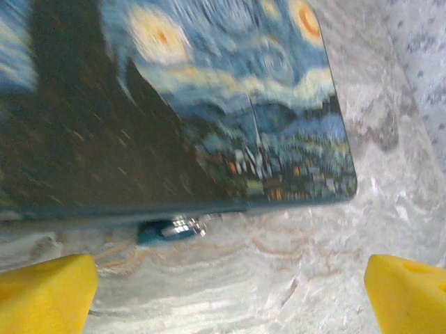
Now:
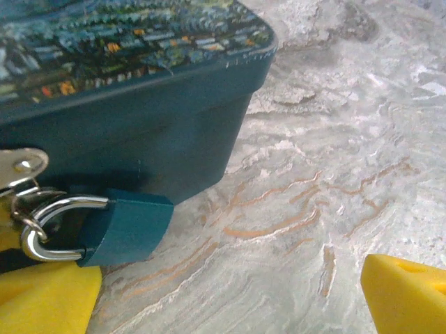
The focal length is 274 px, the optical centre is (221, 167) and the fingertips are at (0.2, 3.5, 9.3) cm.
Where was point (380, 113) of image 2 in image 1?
[364, 211]
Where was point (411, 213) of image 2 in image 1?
[344, 285]
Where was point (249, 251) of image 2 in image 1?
[259, 259]
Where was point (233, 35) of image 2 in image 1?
[341, 181]
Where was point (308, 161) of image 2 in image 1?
[311, 220]
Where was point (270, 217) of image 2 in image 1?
[277, 244]
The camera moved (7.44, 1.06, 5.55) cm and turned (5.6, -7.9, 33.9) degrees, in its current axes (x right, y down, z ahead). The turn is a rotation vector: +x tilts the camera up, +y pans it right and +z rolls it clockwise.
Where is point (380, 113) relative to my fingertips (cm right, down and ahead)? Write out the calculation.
Match in image 1: (364, 211)
Lens distortion: small
Corrected for the turn = (364, 211) rotated by (-5.6, 7.9, -33.9) degrees = (423, 134)
Disparity in x = 423 - 380 = 43 px
Pixels from centre = 423 - 221 = 202 px
Depth = (focal length × move right - pixels from centre × move ahead) / disparity = (274 × 7.44 - 202 × 5.55) / 43 = (2038.56 - 1121.1) / 43 = 917.46 / 43 = 21.3 cm
Right of the camera ≈ 12.5 cm
Down from the camera ≈ -4.3 cm
Offset = (right, down, depth) - fingertips = (12.5, -4.3, 21.3) - (0.2, 3.5, 9.3) = (12.3, -7.8, 12.0) cm
Between the fingers? no
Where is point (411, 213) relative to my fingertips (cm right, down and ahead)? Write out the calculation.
Match in image 1: (344, 285)
Lens distortion: small
Corrected for the turn = (344, 285) rotated by (-5.6, 7.9, -33.9) degrees = (457, 215)
Disparity in x = 457 - 411 = 46 px
Pixels from centre = 457 - 221 = 236 px
Depth = (focal length × move right - pixels from centre × move ahead) / disparity = (274 × 7.44 - 236 × 5.55) / 46 = (2038.56 - 1309.8) / 46 = 728.76 / 46 = 15.8 cm
Right of the camera ≈ 11.1 cm
Down from the camera ≈ 2.8 cm
Offset = (right, down, depth) - fingertips = (11.1, 2.8, 15.8) - (0.2, 3.5, 9.3) = (10.9, -0.7, 6.5) cm
Between the fingers? no
